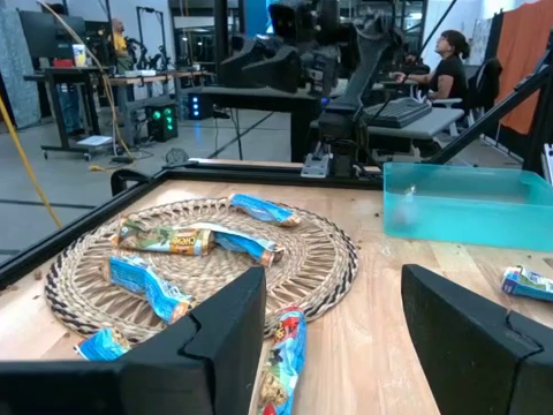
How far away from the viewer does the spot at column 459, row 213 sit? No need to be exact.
Close to 50 centimeters.

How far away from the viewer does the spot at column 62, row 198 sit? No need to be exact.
Close to 321 centimeters.

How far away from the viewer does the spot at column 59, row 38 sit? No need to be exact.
Close to 377 centimeters.

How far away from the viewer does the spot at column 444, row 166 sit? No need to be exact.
Close to 65 centimeters.

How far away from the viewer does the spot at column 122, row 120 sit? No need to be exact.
Close to 454 centimeters.

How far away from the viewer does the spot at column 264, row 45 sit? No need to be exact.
Close to 54 centimeters.

